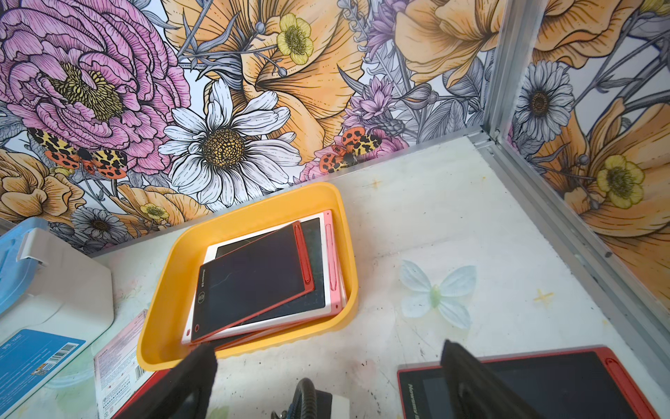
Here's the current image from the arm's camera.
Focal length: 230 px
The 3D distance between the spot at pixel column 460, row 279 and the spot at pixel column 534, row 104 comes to 13 inches.
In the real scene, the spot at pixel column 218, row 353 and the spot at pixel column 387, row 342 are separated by 9 inches, point to point.
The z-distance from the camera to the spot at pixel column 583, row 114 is 13 inches.
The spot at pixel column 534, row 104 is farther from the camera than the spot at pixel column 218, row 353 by 4 inches.
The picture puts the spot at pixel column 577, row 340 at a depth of 11 inches.
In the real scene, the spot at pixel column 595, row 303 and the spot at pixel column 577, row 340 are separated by 2 inches, point to point.
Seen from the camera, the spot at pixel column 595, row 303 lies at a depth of 11 inches.
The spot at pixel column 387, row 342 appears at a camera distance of 13 inches.
